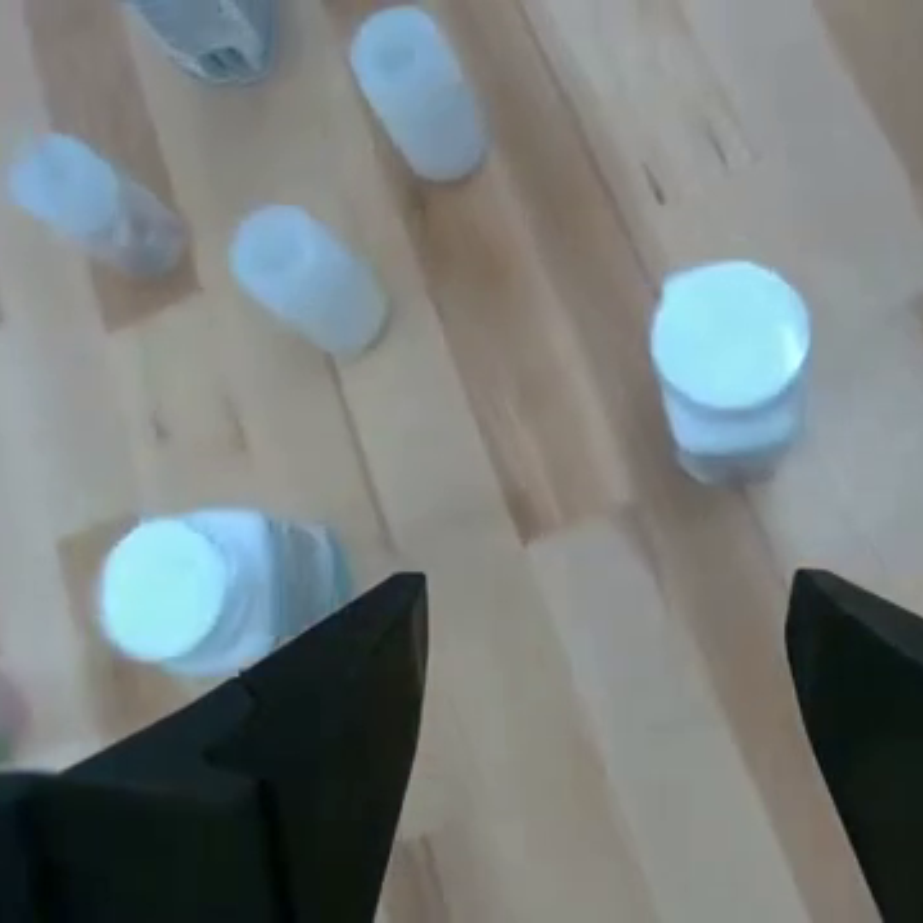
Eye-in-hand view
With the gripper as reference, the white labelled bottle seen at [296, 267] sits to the left.
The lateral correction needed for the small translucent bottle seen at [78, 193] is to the left.
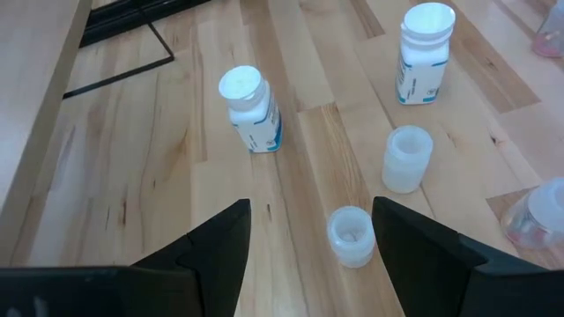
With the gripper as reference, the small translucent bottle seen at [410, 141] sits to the right.
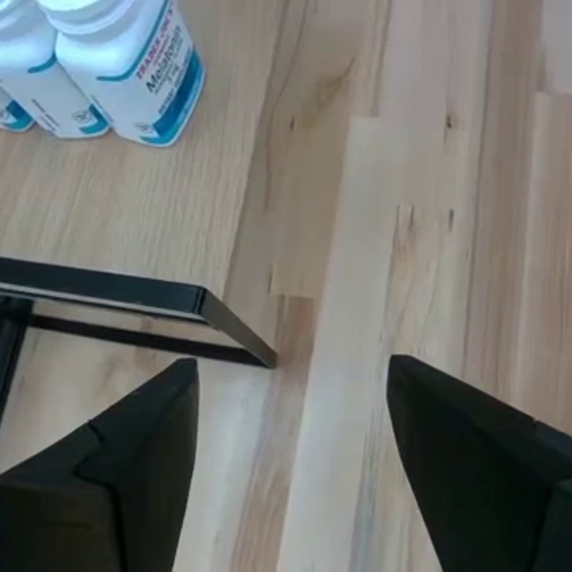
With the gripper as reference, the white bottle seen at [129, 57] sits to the left.
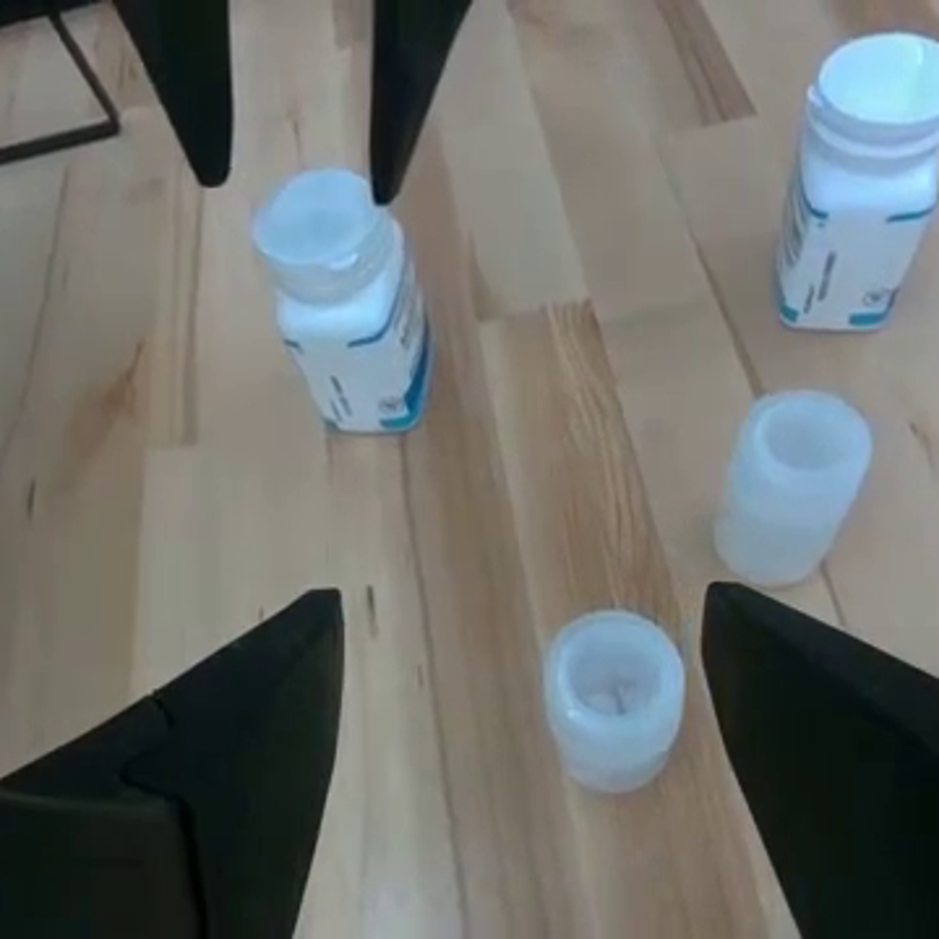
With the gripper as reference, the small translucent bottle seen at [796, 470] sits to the right.
